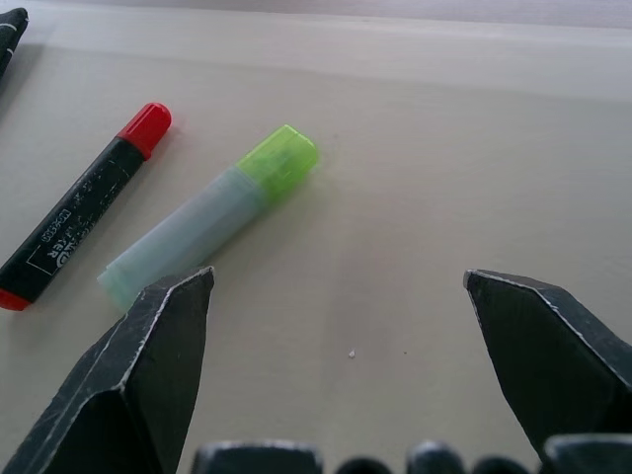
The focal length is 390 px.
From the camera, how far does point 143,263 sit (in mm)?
171

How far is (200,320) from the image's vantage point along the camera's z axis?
0.295 ft

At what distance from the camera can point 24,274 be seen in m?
0.173

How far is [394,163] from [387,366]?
0.097 m

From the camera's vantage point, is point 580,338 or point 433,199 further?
point 433,199

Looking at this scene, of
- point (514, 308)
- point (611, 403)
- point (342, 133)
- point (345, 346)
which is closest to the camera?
point (611, 403)

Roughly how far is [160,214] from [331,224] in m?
0.084

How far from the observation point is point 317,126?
20.5 centimetres

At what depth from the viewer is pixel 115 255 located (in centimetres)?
18.2

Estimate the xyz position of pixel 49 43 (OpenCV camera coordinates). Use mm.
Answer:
(-190, -141, 282)

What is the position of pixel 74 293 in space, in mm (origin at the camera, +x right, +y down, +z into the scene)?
(-107, 26, 176)

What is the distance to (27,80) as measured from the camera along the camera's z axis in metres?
0.262

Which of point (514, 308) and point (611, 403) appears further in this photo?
point (514, 308)

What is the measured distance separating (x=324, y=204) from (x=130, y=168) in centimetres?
10.3

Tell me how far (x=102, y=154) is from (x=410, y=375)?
177 millimetres

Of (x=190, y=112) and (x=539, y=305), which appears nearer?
(x=539, y=305)

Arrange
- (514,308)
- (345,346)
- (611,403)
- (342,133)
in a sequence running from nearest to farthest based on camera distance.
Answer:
1. (611,403)
2. (514,308)
3. (345,346)
4. (342,133)

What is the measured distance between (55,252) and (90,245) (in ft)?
0.048

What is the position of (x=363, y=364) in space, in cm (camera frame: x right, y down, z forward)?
(1.9, 4.7, 14.2)

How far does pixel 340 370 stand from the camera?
0.142 metres

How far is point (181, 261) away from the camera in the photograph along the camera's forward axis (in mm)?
172

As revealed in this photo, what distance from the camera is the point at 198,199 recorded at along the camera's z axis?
178 mm
